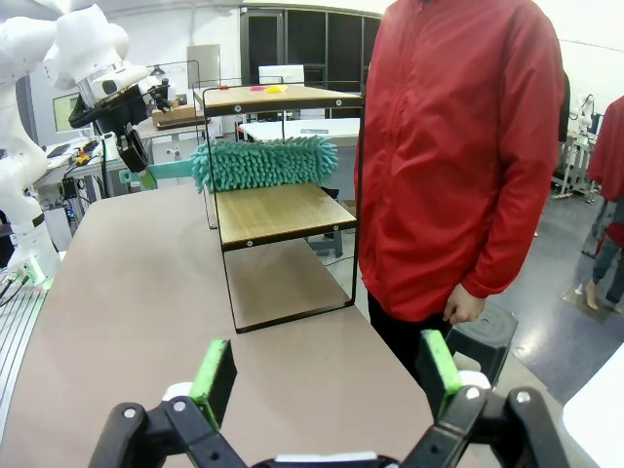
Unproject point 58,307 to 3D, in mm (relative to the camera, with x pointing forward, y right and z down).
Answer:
(565, -508, 131)

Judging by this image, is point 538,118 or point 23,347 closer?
point 538,118

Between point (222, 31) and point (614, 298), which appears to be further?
point (222, 31)

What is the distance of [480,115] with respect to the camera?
0.47 m

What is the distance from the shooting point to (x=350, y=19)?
655.8cm

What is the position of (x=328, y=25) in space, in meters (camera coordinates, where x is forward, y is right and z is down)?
(6.397, 0.326, -4.524)

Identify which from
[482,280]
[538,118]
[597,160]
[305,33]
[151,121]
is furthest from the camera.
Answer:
[305,33]

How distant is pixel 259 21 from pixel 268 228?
681.6cm

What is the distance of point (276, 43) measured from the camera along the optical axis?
615.3cm

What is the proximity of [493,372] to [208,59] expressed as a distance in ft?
21.51

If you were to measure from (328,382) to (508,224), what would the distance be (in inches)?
13.78

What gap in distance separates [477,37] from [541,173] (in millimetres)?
227

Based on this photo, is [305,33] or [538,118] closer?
[538,118]

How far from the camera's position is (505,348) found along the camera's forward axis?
1022 mm

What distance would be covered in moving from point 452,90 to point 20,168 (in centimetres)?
106.6

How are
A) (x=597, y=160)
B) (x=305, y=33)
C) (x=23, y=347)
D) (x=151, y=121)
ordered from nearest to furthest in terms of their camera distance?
(x=23, y=347), (x=597, y=160), (x=151, y=121), (x=305, y=33)

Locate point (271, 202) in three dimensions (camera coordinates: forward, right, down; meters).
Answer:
(0.585, -0.069, -0.067)

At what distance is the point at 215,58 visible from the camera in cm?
577.4

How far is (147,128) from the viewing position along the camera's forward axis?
92.41 inches

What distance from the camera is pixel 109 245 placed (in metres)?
0.79

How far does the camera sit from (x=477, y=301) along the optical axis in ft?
1.81

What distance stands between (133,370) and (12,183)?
0.70 metres

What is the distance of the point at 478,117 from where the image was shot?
1.544ft
